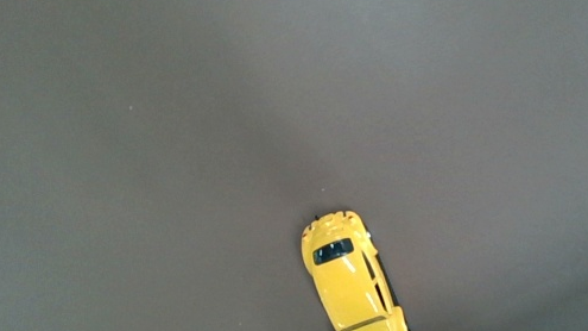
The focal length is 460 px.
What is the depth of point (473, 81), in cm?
29.4
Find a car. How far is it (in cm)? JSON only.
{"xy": [354, 304], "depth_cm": 28.7}
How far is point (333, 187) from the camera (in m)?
0.31
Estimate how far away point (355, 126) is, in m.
0.30
